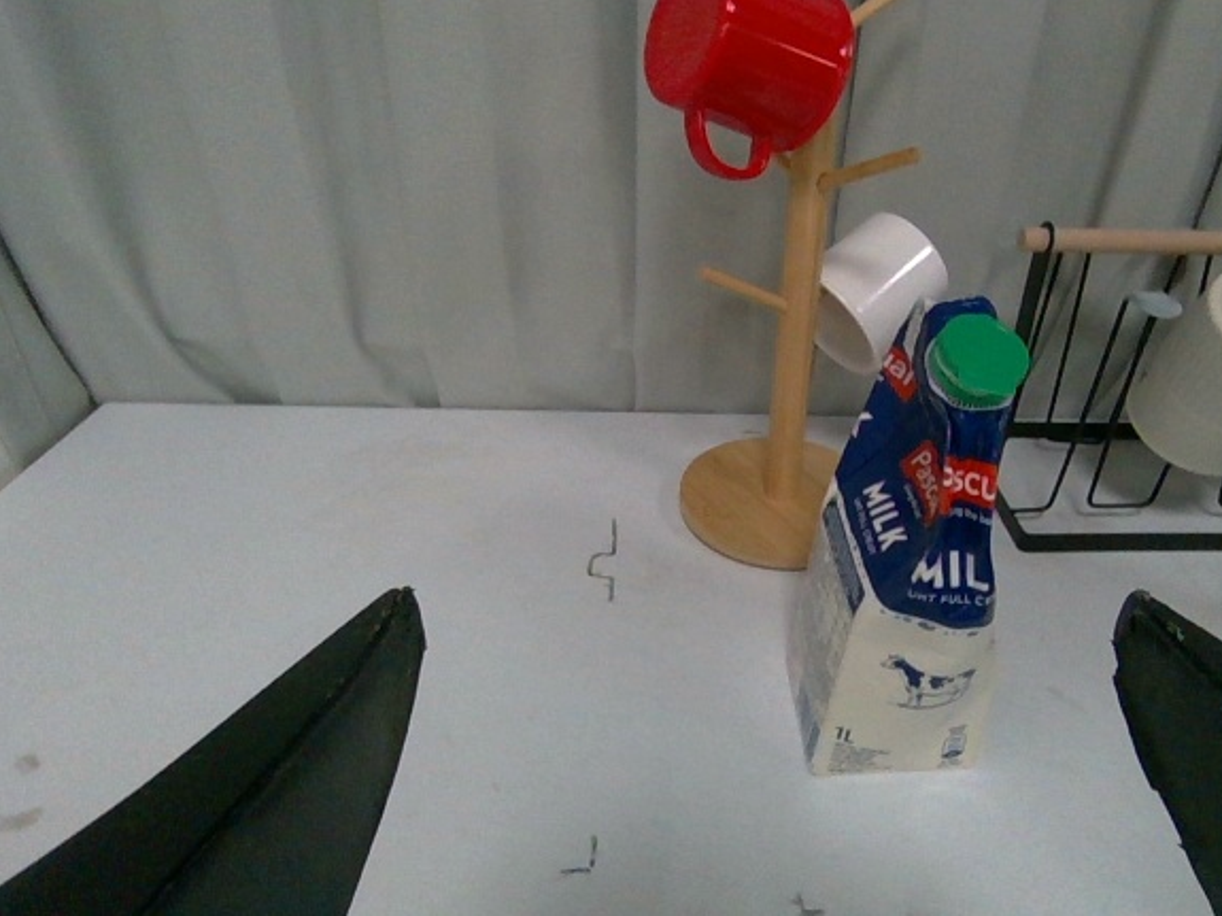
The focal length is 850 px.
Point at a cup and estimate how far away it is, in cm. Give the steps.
Position in the image: (749, 49)
Opposite edges: (647, 37), (833, 105)
Size in pixels = √((833 - 647)² + (105 - 37)²) = 198 px
Actual size ≈ 8.9 cm
Distance = focal length · actual size / size in pixels = 850 · 8.9 / 198 = 38.2 cm
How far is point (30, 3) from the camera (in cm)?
46.2
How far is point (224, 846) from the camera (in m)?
0.06
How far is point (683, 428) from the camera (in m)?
0.62
